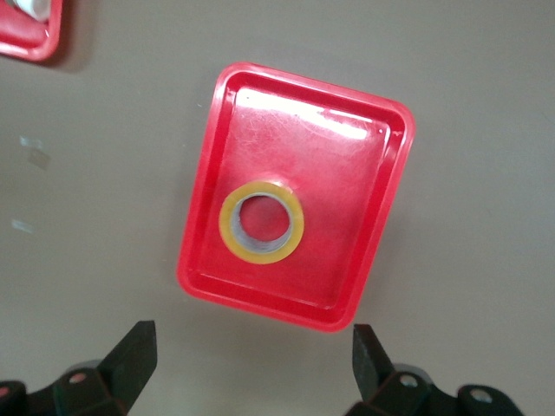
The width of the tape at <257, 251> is 11.6 cm.
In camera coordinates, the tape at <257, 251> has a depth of 47.3 cm.
